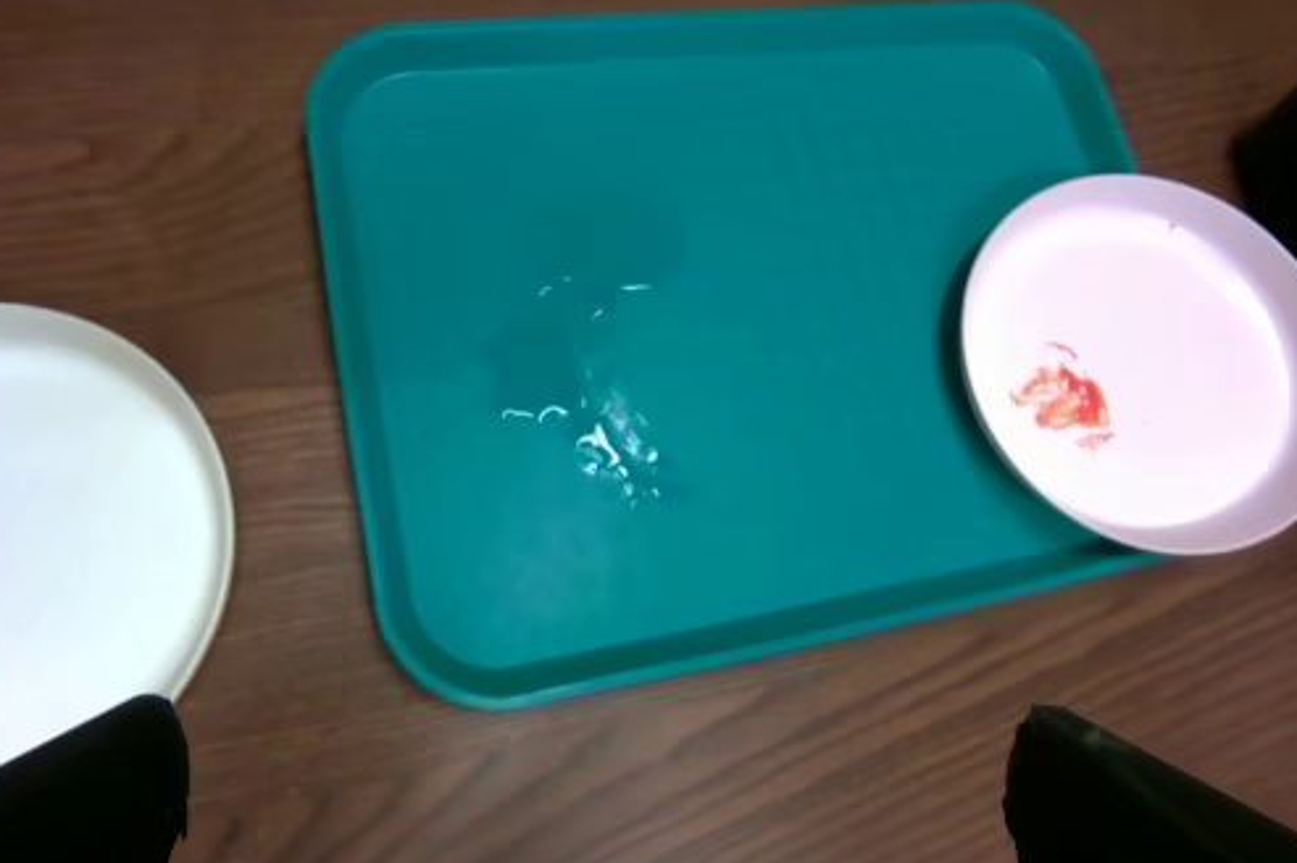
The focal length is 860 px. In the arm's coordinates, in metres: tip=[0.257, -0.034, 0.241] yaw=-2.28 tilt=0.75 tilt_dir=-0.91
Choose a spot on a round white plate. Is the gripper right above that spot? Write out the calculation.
Round white plate: pixel (1140, 303)
Where the gripper would land: (475, 703)
Offset right in the picture ≈ 0.319 m
Offset up in the picture ≈ 0.193 m
Picture right, in the arm's axes = (cos(yaw), sin(yaw)) = (cos(-2.28), sin(-2.28)) = (-0.651, -0.759)
Picture up, in the arm's axes = (-sin(yaw), cos(yaw)) = (0.759, -0.651)
Move = offset right × picture right + offset up × picture up = 0.319 × (-0.651, -0.759) + 0.193 × (0.759, -0.651) = (-0.061, -0.368) m
Goal = tip + move = (0.257, -0.034) + (-0.061, -0.368) = (0.196, -0.402) m
Distance to move = √((-0.061)² + (-0.368)²) = 0.373 m
Lined up (within 0.02 m)? 0.373 ≥ 0.02, so no
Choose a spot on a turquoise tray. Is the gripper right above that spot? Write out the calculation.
Turquoise tray: pixel (661, 206)
Where the gripper would land: (475, 703)
Offset right in the picture ≈ 0.075 m
Offset up in the picture ≈ 0.224 m
Picture right, in the arm's axes = (cos(yaw), sin(yaw)) = (cos(-2.28), sin(-2.28)) = (-0.651, -0.759)
Picture up, in the arm's axes = (-sin(yaw), cos(yaw)) = (0.759, -0.651)
Move = offset right × picture right + offset up × picture up = 0.075 × (-0.651, -0.759) + 0.224 × (0.759, -0.651) = (0.121, -0.203) m
Goal = tip + move = (0.257, -0.034) + (0.121, -0.203) = (0.378, -0.237) m
Distance to move = √(0.121² + (-0.203)²) = 0.236 m
Lined up (within 0.02 m)? 0.236 ≥ 0.02, so no
